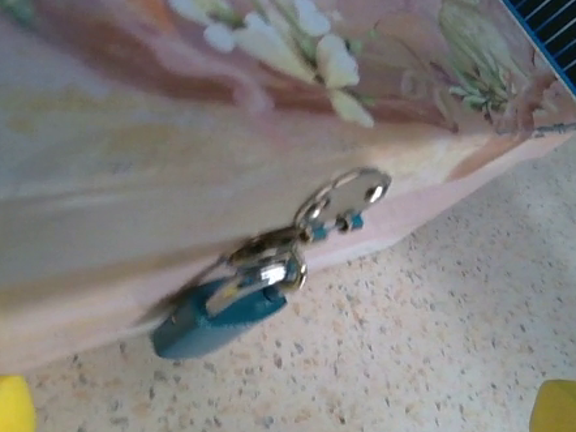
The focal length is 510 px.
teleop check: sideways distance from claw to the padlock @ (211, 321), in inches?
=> left by 0.6 inches
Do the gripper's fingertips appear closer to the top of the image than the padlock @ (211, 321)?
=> no
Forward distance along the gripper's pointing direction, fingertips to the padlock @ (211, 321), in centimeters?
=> approx. 1.8 centimeters
